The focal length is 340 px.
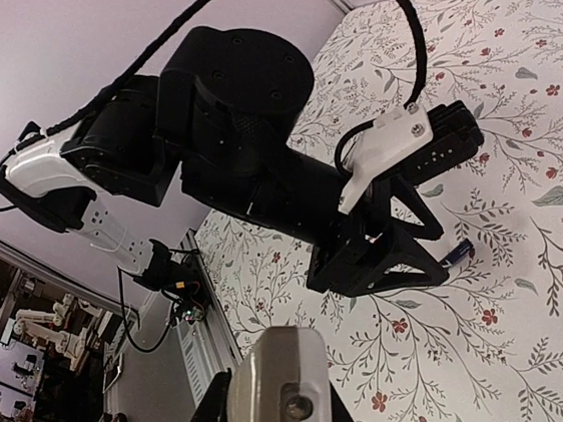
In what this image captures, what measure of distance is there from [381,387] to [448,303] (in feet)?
0.319

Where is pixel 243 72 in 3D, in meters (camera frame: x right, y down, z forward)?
(-0.017, -0.063, 0.147)

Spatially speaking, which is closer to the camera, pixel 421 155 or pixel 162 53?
pixel 421 155

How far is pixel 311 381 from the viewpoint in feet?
0.199

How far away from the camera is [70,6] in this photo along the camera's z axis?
56.9cm

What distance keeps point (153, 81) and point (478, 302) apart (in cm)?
30.5

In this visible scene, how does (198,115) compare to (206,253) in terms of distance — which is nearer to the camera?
(198,115)

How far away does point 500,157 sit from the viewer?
28.8cm

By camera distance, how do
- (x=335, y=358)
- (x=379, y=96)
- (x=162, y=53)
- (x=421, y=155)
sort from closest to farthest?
(x=421, y=155)
(x=335, y=358)
(x=379, y=96)
(x=162, y=53)

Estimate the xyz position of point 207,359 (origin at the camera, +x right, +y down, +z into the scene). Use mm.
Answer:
(-117, 240, 509)

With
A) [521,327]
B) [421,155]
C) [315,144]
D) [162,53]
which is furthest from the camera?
[162,53]

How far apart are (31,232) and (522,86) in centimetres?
98.8

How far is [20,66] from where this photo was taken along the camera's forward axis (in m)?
0.566

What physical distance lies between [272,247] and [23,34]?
723mm

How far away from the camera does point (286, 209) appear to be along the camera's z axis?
0.216 metres

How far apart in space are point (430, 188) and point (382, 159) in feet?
0.618

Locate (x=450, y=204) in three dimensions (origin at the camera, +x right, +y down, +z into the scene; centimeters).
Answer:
(17.0, -0.6, 31.6)

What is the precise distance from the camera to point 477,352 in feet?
0.742

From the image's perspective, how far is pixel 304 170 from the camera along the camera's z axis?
0.702ft

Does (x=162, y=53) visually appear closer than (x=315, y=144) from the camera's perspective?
No

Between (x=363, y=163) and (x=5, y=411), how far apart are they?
154.01 inches

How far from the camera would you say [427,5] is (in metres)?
0.507

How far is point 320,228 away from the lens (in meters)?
0.219
